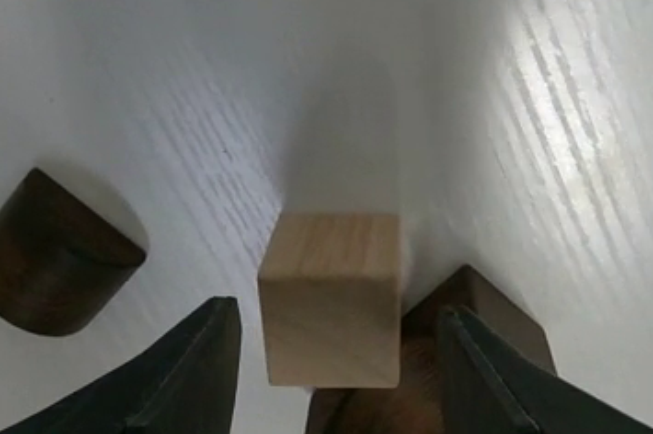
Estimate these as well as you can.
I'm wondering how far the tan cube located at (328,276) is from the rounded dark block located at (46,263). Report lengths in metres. Roughly 0.072m.
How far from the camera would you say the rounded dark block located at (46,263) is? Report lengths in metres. Roughly 0.168m.
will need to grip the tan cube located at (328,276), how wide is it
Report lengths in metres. Roughly 0.027m.
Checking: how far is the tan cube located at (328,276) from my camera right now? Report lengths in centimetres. Roughly 14.0cm.
